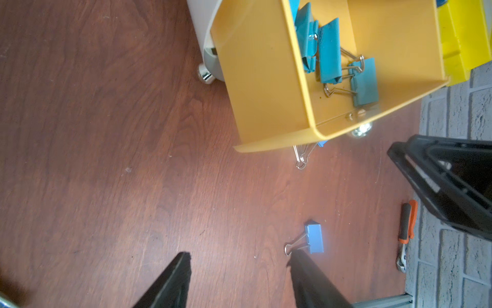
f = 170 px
Does the TCP fall short of the lone blue clip at <314, 238> after 10 cm along its heading?

yes

Where is the lone blue clip at <314, 238> left-right relative to the gripper fingers, and how far?

right 13.3 cm

